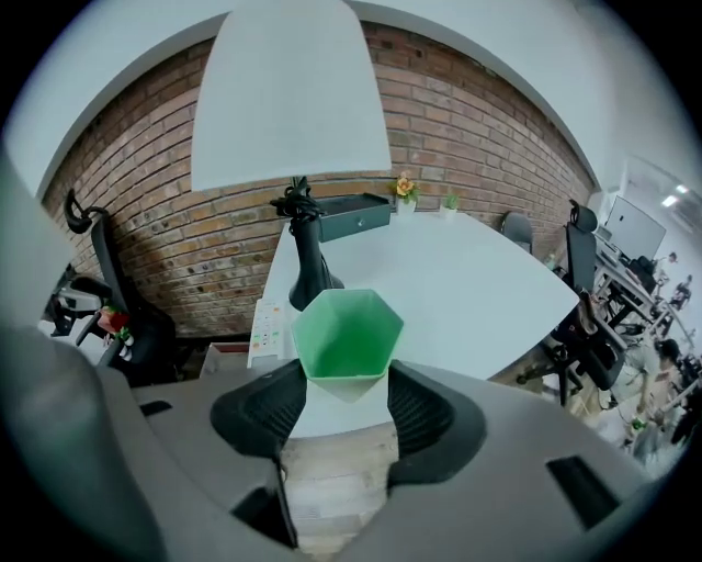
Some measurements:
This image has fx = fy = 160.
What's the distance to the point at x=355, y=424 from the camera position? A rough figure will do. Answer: It's 14 centimeters away.
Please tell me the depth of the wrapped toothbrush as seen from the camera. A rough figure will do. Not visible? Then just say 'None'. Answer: None
